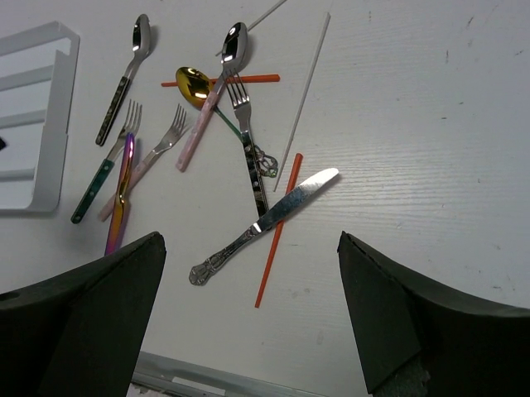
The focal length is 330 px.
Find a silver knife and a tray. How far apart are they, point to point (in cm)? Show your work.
Silver knife: pixel (201, 273), depth: about 41.4 cm
Tray: pixel (39, 55), depth: about 60.8 cm
Gap across the image: about 50.8 cm
Depth gap = 60.8 - 41.4 = 19.4 cm
Straight-line distance = sqrt(gap across the image^2 + depth gap^2) = sqrt(50.8^2 + 19.4^2) = 54.4 cm
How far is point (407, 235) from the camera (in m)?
0.334
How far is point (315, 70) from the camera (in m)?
0.399
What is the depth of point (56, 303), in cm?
7.2
